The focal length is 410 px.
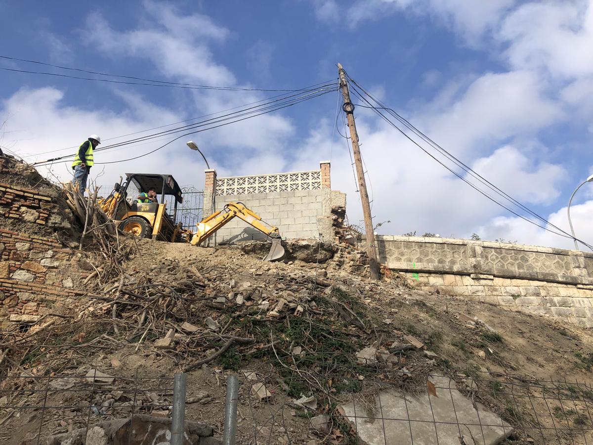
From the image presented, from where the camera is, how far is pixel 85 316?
22.5 ft

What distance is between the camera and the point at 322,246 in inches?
444

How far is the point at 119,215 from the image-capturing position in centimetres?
1178

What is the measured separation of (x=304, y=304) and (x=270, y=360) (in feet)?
5.27

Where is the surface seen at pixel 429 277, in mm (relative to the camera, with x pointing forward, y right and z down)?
(11422, 3654, 1517)

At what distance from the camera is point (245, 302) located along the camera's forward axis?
23.5 ft

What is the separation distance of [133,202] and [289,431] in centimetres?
902

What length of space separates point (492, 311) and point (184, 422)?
872cm

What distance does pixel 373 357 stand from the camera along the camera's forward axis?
5949mm

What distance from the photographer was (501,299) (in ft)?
36.7

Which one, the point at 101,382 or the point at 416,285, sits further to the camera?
the point at 416,285

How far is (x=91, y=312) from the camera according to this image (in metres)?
6.91

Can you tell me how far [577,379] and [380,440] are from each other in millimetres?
4938

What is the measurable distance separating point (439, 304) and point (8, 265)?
8459mm

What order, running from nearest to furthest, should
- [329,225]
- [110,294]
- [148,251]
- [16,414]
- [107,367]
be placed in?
[16,414], [107,367], [110,294], [148,251], [329,225]

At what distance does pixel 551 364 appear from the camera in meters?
7.52

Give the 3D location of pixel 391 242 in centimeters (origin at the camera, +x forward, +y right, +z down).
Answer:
(1160, 265, 55)

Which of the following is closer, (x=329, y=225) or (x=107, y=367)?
(x=107, y=367)

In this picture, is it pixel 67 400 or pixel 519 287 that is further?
pixel 519 287

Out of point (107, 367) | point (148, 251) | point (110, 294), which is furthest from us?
point (148, 251)

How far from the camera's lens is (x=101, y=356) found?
576 cm

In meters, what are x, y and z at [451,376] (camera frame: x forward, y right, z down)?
(5.98, 2.24, 2.21)

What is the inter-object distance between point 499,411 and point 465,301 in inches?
190
